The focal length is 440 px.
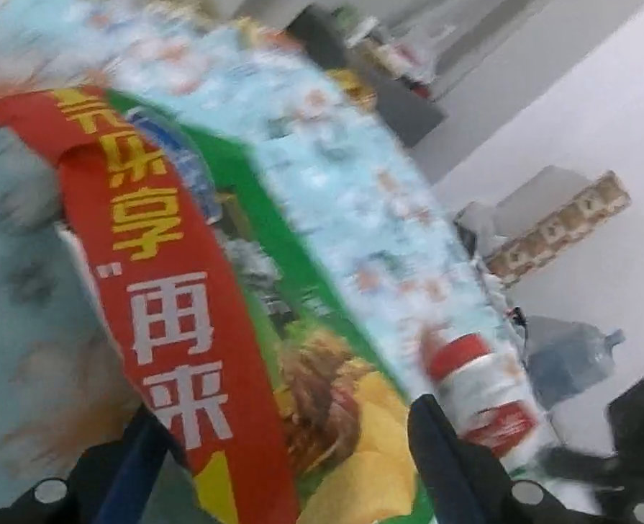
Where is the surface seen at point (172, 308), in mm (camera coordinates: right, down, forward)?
(-35, 11, 98)

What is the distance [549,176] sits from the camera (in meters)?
1.873

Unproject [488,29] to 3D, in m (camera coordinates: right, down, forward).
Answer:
(0.669, -0.920, 1.496)

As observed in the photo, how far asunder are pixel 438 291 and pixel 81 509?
1.040ft

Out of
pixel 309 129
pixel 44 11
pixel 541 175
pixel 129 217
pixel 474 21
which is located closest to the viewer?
pixel 129 217

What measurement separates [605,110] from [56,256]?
2.101 meters

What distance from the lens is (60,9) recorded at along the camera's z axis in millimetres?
226

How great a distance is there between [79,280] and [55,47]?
0.529 feet

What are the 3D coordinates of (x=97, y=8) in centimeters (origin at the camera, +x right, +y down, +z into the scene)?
(-15.9, -19.1, 25.7)

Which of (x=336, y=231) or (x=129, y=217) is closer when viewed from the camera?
(x=129, y=217)

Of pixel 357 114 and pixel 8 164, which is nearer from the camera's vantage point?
pixel 8 164

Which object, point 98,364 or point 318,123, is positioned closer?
point 98,364

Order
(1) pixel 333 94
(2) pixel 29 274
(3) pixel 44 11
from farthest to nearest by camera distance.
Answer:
(1) pixel 333 94, (3) pixel 44 11, (2) pixel 29 274

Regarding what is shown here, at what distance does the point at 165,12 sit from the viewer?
31.7 centimetres

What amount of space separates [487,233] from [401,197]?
156.4cm

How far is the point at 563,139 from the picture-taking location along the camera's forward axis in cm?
169.9

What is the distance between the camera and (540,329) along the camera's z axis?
5.999 ft

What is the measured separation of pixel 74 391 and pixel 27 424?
20 mm

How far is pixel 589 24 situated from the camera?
1.212 meters

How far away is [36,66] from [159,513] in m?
0.223

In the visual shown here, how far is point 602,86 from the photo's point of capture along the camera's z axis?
1.423 metres

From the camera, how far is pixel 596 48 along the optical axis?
1207mm

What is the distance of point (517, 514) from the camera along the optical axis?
68 millimetres
